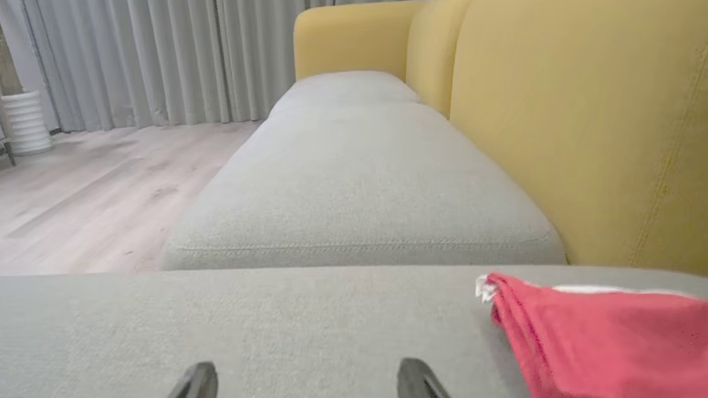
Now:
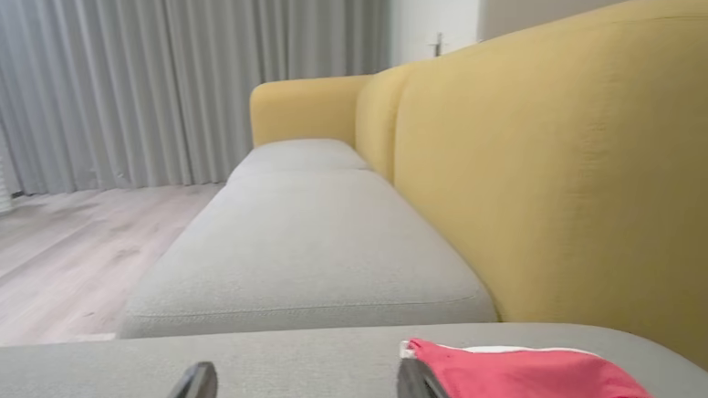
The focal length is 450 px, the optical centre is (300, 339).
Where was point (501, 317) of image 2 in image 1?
[571, 261]
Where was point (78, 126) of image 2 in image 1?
[114, 58]
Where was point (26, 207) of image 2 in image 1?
[64, 144]
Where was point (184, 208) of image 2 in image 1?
[222, 147]
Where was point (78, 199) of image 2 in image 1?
[116, 136]
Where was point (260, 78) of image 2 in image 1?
[305, 5]
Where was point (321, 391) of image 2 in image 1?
[384, 328]
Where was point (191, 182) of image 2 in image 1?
[229, 119]
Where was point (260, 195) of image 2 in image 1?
[306, 128]
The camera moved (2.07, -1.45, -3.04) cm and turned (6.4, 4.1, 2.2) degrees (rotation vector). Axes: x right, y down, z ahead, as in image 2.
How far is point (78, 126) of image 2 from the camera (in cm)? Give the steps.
Same point in image 1: (114, 58)
Lens distortion: small
With the camera's turn undone = (114, 58) rotated by (-6.4, -4.1, -2.2) degrees = (78, 123)
Parallax in y = 123 - 126 = -3 px, too small to triangulate
Estimated depth: about 351.6 cm
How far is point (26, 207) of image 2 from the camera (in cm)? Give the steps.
Same point in image 1: (64, 144)
Lens distortion: small
With the camera's turn undone = (64, 144) rotated by (-6.4, -4.1, -2.2) degrees = (25, 204)
Parallax in y = 204 - 207 = -3 px, too small to triangulate
Estimated depth: about 326.0 cm
